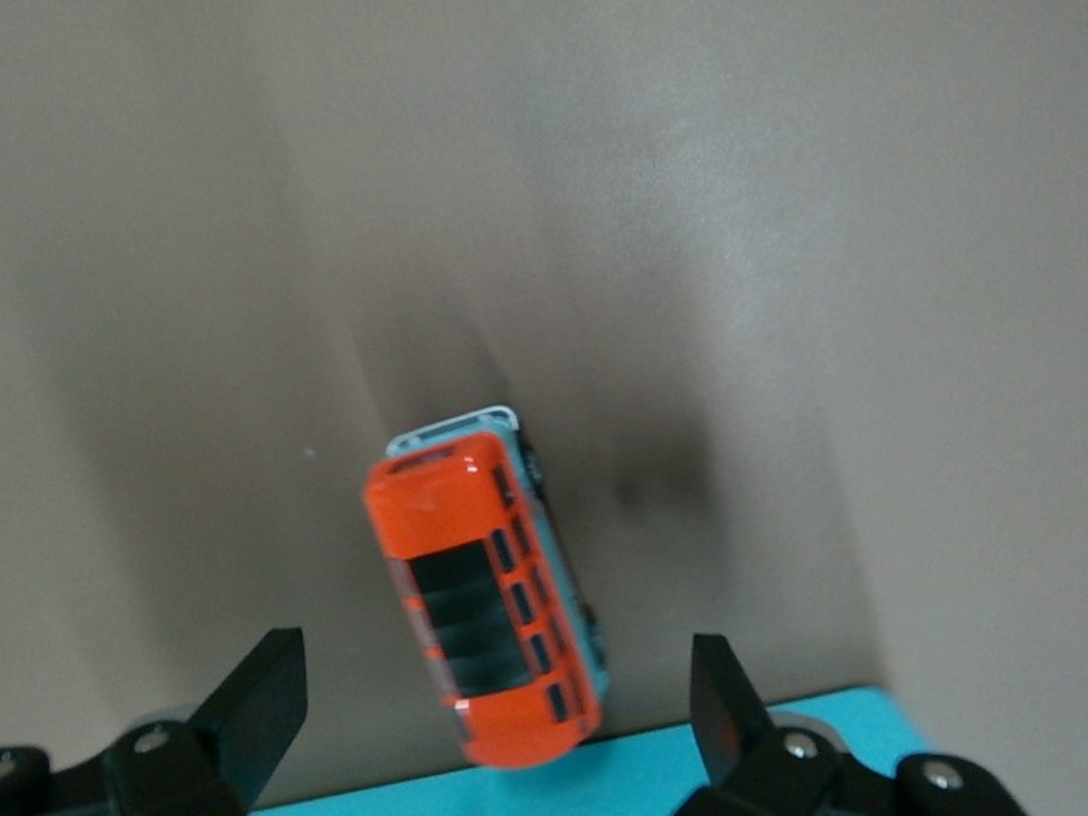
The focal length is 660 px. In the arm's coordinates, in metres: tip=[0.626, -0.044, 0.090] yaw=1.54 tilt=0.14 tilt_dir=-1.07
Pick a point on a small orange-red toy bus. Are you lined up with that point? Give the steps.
Small orange-red toy bus: pixel (500, 619)
Going straight down, the gripper lands at: (525, 588)
Offset right in the picture ≈ -0.008 m
Offset up in the picture ≈ -0.010 m
Picture right, in the arm's axes = (cos(yaw), sin(yaw)) = (cos(1.54), sin(1.54)) = (0.031, 1.000)
Picture up, in the arm's axes = (-sin(yaw), cos(yaw)) = (-1.000, 0.031)
Move = offset right × picture right + offset up × picture up = -0.008 × (0.031, 1.000) + (-0.010) × (-1.000, 0.031) = (0.010, -0.008) m
Target = tip + move = (0.626, -0.044) + (0.010, -0.008) = (0.636, -0.052) m
Length of the move = √(0.010² + (-0.008)²) = 0.013 m
Lined up (within 0.02 m)? 0.013 < 0.02, so yes
